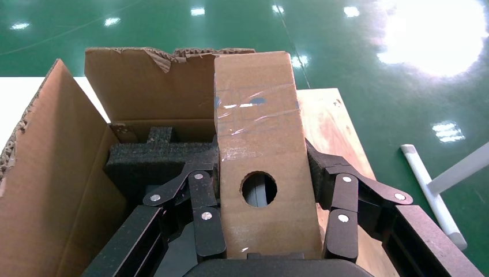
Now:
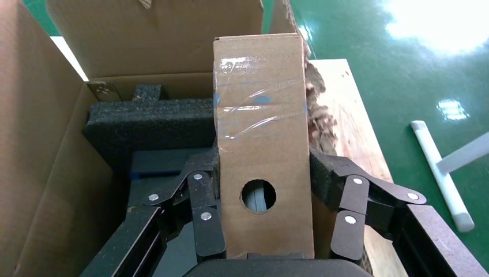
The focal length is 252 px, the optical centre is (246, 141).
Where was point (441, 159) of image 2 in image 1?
[431, 180]
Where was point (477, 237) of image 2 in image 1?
[471, 255]
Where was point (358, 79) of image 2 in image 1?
[349, 106]
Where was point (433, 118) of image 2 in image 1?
[421, 141]
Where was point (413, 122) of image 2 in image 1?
[403, 146]
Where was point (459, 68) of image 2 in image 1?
[443, 95]
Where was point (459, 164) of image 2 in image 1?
[449, 185]
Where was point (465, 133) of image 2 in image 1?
[452, 156]
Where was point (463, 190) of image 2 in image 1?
[454, 211]
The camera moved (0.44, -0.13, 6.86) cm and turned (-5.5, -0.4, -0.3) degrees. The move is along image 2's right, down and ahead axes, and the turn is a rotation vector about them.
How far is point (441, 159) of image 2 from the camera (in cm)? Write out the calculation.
In image 1: (431, 180)
Lens distortion: small
With the camera's turn undone = (431, 180) rotated by (5.5, 0.4, 0.3) degrees = (432, 157)
Disparity in x = 432 - 441 = -9 px, too small to triangulate
Estimated depth ~ 123.6 cm
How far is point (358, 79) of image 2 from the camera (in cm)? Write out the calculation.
In image 1: (349, 106)
Lens distortion: small
With the camera's turn undone = (349, 106) rotated by (5.5, 0.4, 0.3) degrees = (353, 81)
Disparity in x = 353 - 358 = -5 px, too small to triangulate
Estimated depth ~ 146.2 cm
